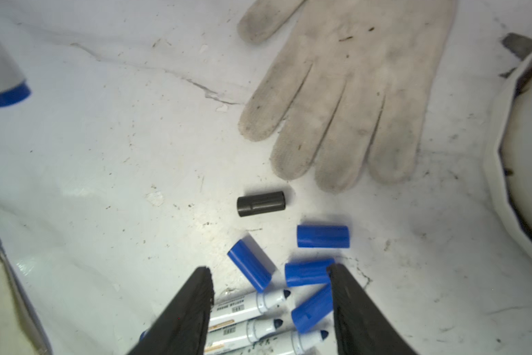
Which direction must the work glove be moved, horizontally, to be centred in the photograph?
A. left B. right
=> A
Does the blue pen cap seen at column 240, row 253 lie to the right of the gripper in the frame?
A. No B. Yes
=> A
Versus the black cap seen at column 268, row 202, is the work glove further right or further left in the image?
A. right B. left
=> A
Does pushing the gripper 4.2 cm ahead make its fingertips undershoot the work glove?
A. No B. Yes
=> B
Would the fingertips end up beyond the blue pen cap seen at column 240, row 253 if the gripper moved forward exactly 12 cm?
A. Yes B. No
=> A
